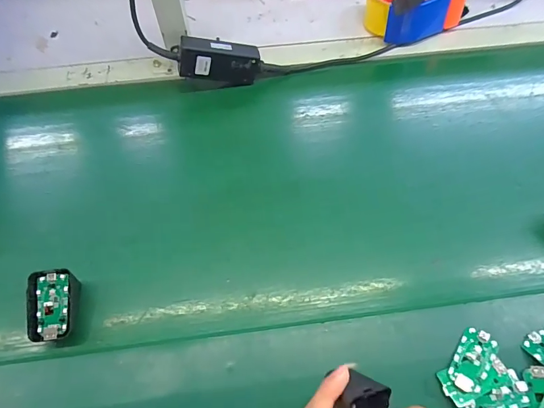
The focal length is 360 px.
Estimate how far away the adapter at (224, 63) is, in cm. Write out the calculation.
Endpoints: (178, 57), (261, 69)
Actual span ≈ 12.4 cm
Span in the image = √((261 − 178)² + (69 − 57)²) = 84 px
Distance from the camera = focal length × actual span / span in the image = 360 × 12.4 / 84 = 53.1 cm
